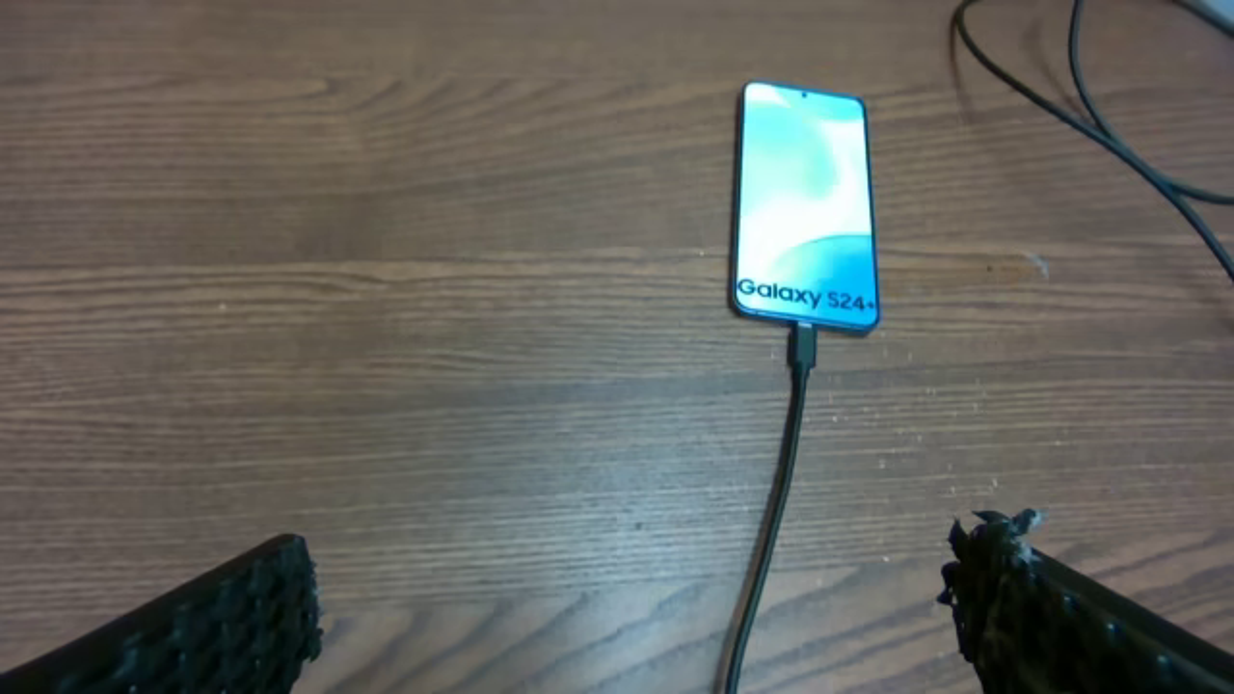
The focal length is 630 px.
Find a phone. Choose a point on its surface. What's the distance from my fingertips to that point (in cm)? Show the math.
Where the fingertips would meet: pixel (612, 569), depth ≈ 9.5 cm
Phone: pixel (803, 234), depth ≈ 33.0 cm
Forward = object depth - fingertip depth = 33.0 - 9.5 = 23.5 cm
Right of the fingertips ≈ 9.8 cm
Down from the fingertips ≈ -9.3 cm
Distance = sqrt(forward^2 + right^2 + down^2) = sqrt(23.5^2 + 9.8^2 + (-9.3)^2) = 27.1 cm
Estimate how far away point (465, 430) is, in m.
0.276
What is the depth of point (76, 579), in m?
0.237
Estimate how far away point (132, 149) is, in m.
0.320
